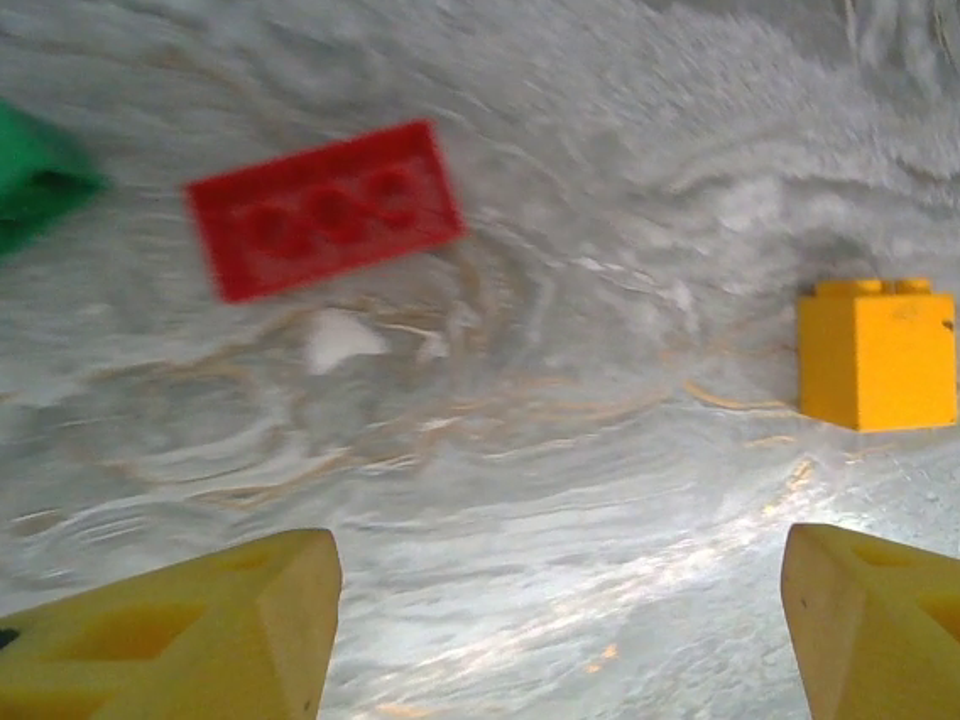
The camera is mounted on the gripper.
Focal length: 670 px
the red lego seen at (288,222) physical width: 1.2 inches.
the red lego seen at (288,222) size along longest axis: 2.5 inches.
depth reading for the green lego seen at (51,178): 6.4 inches.
